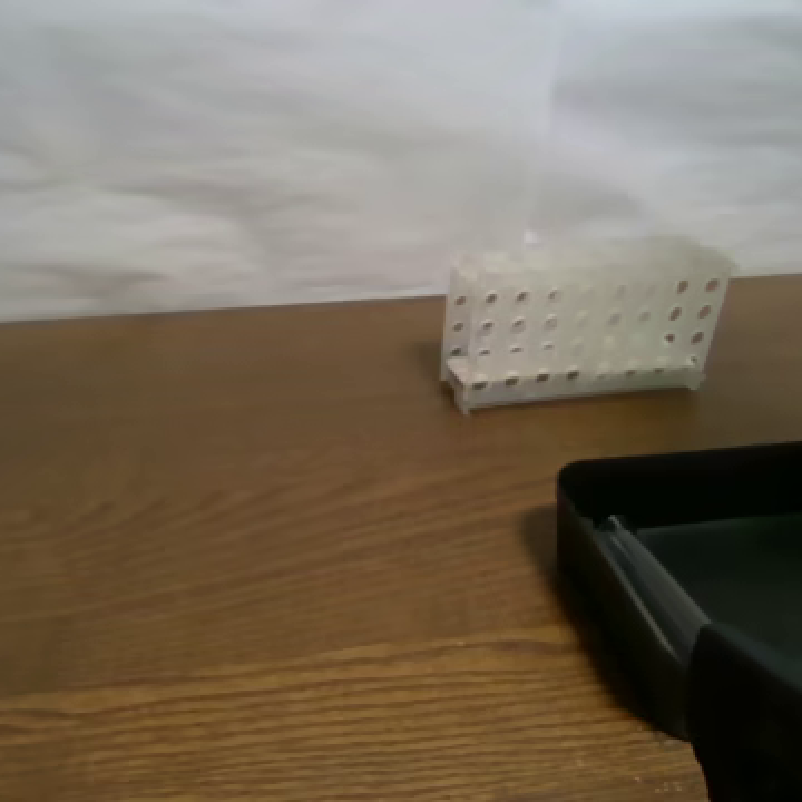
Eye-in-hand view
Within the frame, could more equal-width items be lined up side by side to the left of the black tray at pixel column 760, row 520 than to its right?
Yes.
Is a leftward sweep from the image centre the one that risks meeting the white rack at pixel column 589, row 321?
No.
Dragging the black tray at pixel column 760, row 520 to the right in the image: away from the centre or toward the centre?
Away from the centre.
